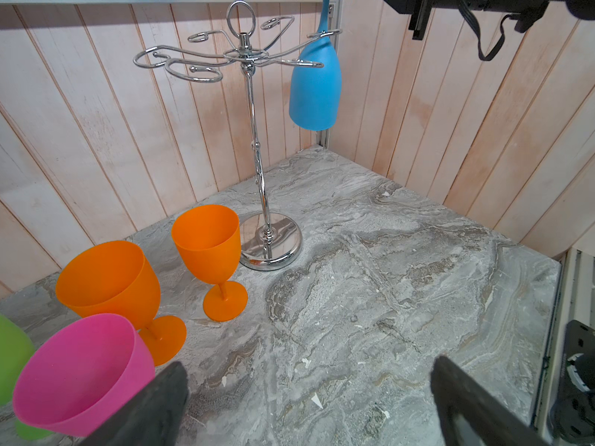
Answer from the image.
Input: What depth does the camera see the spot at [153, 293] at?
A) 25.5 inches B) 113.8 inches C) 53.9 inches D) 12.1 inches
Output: D
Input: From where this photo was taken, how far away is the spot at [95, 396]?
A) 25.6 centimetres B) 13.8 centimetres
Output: A
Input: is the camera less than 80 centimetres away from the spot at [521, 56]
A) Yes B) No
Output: A
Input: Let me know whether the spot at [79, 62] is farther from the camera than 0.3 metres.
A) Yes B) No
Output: A
